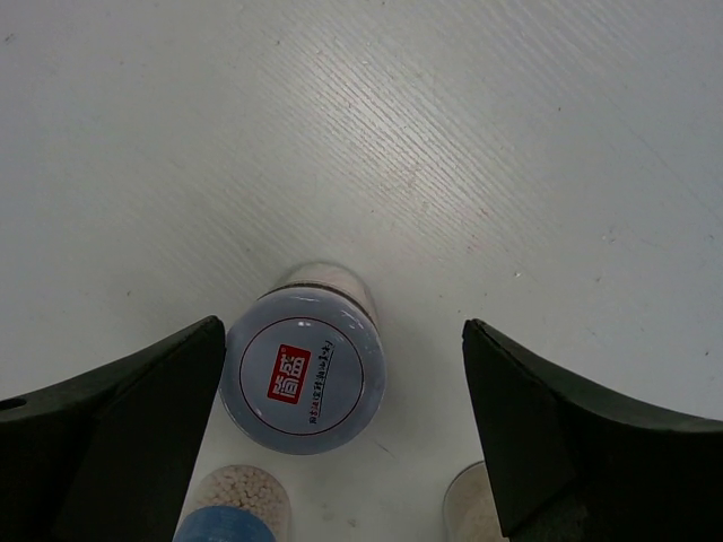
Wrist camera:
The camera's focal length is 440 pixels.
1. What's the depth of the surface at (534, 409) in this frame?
approx. 88 mm
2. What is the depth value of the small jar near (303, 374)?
approx. 157 mm
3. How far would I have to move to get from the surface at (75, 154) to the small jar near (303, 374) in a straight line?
approx. 185 mm
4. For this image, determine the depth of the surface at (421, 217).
approx. 245 mm
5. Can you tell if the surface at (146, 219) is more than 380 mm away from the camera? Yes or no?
no
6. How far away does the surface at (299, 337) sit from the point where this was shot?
approx. 155 mm
